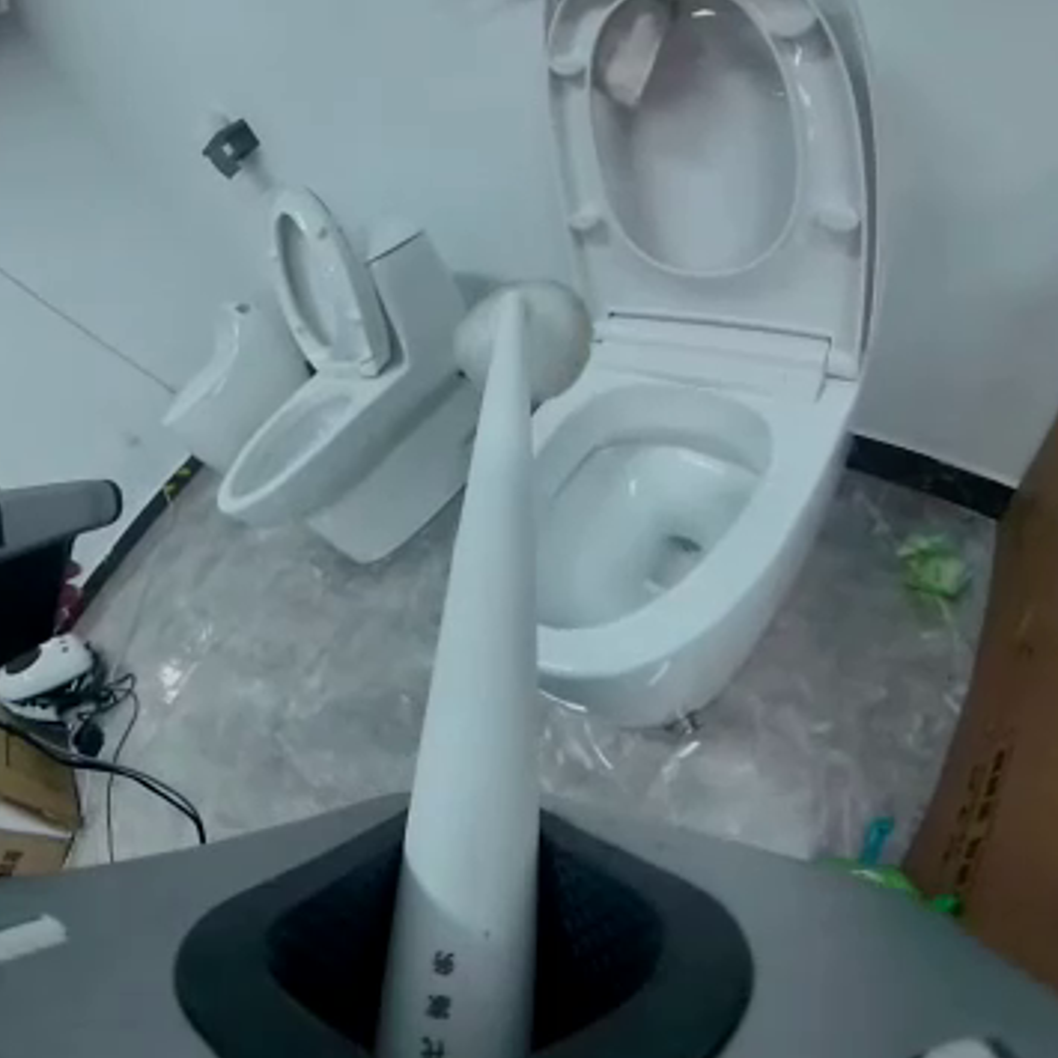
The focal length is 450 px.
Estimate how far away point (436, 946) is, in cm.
6.1
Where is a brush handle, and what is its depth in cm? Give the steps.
Pixel: (469, 749)
Endpoints: (416, 766), (535, 779)
Span in the image = √((535 − 416)² + (779 − 766)²) = 120 px
True span ≈ 2.3 cm
Distance from the camera = focal length × true span ÷ span in the image = 450 × 2.3 ÷ 120 = 8.6 cm
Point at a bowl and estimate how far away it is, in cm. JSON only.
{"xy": [672, 540], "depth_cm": 70.9}
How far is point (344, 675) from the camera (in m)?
1.04
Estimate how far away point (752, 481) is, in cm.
54.1
